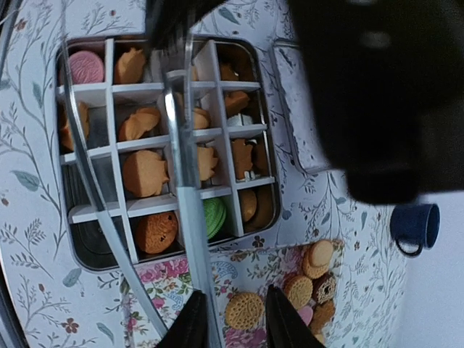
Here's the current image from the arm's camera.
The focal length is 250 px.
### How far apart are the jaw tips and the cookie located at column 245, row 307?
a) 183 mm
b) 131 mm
a)

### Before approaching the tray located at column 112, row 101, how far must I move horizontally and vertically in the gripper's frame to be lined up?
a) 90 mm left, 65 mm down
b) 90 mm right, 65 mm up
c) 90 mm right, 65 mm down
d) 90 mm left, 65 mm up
d)

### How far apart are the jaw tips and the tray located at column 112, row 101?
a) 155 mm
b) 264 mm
a)

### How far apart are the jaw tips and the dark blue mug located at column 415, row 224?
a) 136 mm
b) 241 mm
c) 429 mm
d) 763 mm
c)

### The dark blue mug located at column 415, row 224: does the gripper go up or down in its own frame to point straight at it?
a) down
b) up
a)

